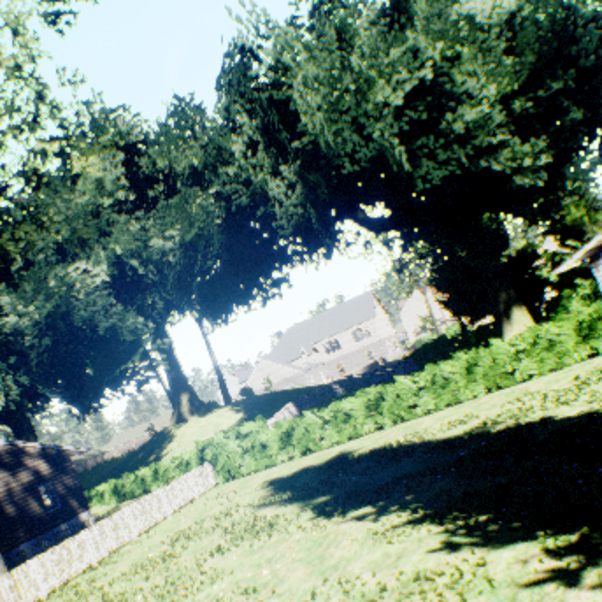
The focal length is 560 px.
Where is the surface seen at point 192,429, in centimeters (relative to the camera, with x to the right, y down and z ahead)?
(-1018, 1199, 5019)

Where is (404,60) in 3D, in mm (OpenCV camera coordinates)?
(4381, -10506, 28103)

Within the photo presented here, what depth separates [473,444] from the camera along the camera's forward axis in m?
15.8

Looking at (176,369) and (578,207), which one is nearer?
(578,207)

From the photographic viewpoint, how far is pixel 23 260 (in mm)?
38037

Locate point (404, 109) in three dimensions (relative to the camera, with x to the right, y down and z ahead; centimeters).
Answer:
(452, -853, 2848)

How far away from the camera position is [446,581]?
7.74 metres

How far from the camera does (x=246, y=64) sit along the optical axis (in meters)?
40.7

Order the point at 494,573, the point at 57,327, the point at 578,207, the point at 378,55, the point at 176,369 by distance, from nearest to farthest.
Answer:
the point at 494,573 < the point at 378,55 < the point at 57,327 < the point at 578,207 < the point at 176,369

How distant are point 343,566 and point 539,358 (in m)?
15.5

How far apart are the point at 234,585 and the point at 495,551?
548cm

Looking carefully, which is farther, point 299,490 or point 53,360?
point 53,360

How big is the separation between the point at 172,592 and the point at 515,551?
7.62 m

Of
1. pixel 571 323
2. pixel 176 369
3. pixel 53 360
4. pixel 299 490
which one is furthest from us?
pixel 176 369

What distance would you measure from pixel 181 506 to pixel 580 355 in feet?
59.1

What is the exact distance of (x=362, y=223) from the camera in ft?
130

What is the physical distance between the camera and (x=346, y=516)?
13.1 metres

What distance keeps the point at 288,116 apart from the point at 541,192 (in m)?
15.1

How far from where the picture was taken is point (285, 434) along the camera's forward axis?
26191mm

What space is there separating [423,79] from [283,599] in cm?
2528

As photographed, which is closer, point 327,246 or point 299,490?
point 299,490

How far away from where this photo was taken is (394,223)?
39.1 metres

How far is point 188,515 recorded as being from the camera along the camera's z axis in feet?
72.5
